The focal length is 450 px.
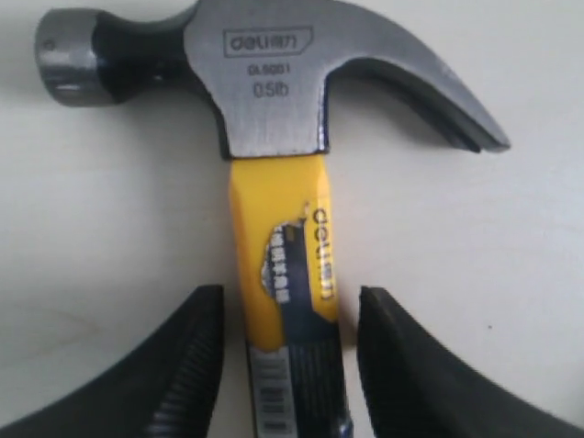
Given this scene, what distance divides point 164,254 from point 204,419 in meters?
0.047

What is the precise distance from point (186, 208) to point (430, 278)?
0.242 feet

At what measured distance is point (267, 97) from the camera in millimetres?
101

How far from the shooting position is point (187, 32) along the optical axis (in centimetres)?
9.9

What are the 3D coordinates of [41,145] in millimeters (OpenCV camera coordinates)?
(-69, -20, 126)

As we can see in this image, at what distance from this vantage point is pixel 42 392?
0.428 feet

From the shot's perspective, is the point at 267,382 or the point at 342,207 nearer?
the point at 267,382

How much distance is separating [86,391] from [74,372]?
68 mm

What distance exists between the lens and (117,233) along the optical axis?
0.421 ft

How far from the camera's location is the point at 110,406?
6.7 cm

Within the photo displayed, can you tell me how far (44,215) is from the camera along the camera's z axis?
0.127m

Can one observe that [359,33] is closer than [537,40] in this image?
Yes

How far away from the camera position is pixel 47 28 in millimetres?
99

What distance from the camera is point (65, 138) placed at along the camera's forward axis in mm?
126

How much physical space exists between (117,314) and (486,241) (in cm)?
10.9

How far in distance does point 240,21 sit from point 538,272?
0.110m

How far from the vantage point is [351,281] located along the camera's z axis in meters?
0.133

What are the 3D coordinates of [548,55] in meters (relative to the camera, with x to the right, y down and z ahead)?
(0.075, -0.048, 0.132)

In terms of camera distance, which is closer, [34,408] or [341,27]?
[341,27]

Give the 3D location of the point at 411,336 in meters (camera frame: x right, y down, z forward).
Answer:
(0.024, 0.023, 0.091)

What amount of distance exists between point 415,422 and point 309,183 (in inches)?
2.11
